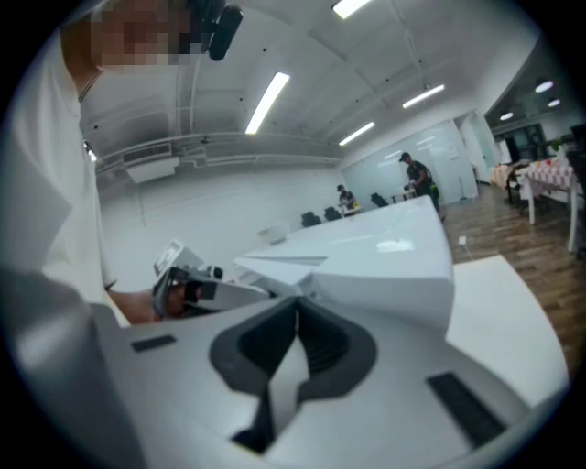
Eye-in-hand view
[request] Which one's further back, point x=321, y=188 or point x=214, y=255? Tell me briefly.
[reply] Point x=321, y=188.
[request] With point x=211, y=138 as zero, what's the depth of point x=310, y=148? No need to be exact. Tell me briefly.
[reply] by 2.0 metres
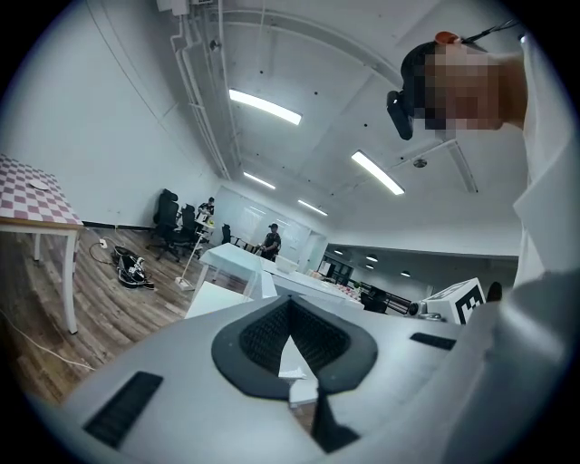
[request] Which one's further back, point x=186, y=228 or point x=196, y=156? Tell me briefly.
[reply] Point x=196, y=156.
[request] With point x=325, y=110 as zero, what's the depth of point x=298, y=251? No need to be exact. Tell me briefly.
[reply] by 3.7 metres
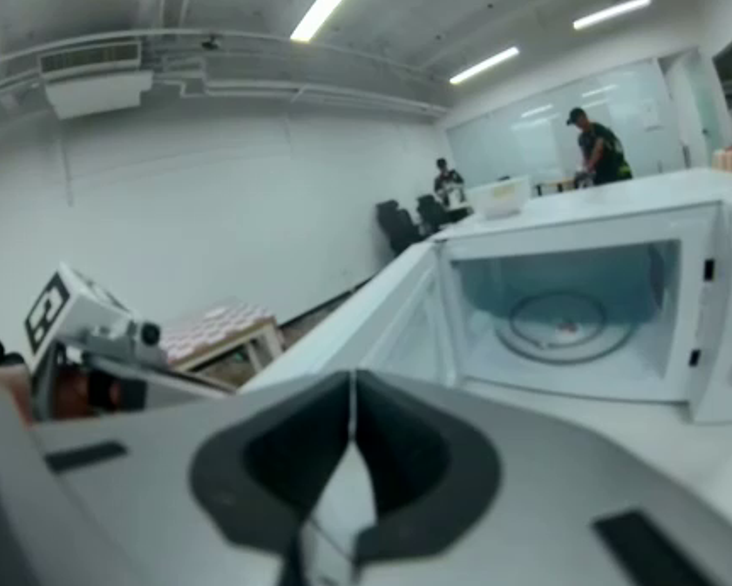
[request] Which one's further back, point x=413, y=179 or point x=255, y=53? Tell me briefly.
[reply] Point x=413, y=179.
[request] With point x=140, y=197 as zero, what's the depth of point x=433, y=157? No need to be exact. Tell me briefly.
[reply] by 2.9 metres
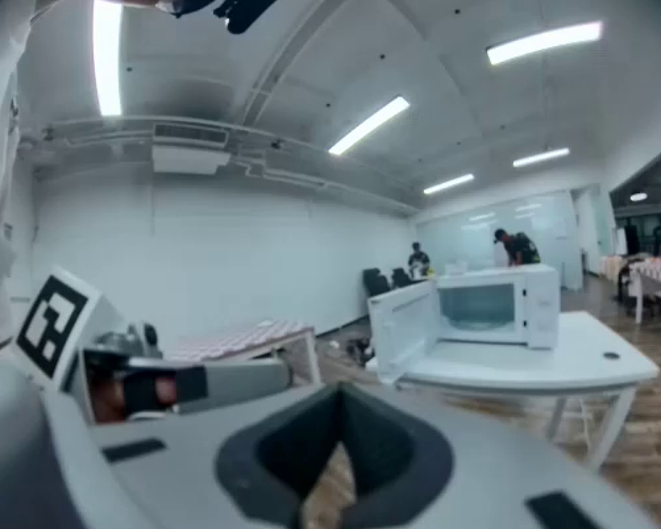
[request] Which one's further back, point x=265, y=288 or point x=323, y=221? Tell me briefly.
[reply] Point x=323, y=221.
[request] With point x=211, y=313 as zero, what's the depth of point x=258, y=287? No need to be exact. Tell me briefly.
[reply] by 0.5 metres
